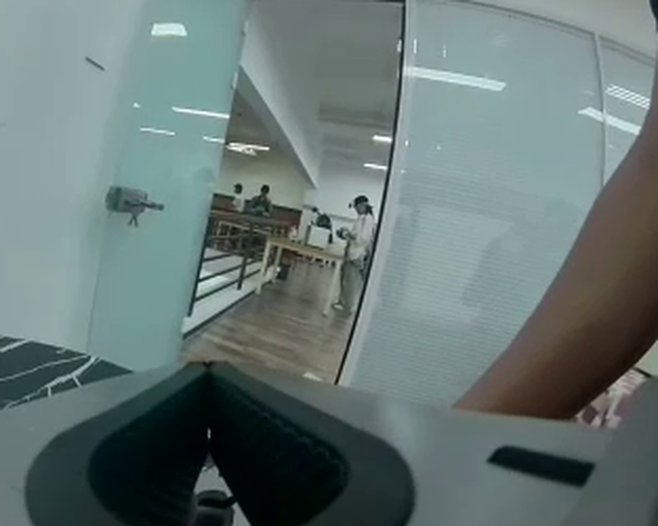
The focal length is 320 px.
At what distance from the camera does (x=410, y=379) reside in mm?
1682

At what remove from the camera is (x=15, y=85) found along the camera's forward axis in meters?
0.42

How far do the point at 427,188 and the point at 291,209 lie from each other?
2.14m

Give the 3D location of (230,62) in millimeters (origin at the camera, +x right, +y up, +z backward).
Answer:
(-461, 1071, -1428)

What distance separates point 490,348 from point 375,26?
183.2 centimetres

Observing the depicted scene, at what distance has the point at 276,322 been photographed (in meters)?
3.31

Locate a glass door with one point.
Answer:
(167,163)

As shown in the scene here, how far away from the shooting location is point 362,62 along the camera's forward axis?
2047 mm

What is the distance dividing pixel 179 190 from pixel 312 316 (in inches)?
102.53

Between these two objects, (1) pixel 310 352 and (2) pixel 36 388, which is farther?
(1) pixel 310 352

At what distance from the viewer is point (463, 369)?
166.2 cm

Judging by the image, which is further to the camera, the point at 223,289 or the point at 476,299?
the point at 223,289

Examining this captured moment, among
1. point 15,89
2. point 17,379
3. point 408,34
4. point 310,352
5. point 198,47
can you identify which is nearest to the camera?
point 17,379

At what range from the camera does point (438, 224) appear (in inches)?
62.02

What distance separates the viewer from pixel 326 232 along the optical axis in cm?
354.7

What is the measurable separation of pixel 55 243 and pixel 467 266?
5.598 ft

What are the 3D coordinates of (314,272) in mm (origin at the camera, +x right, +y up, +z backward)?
(-174, -118, -4012)

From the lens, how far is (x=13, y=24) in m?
0.35
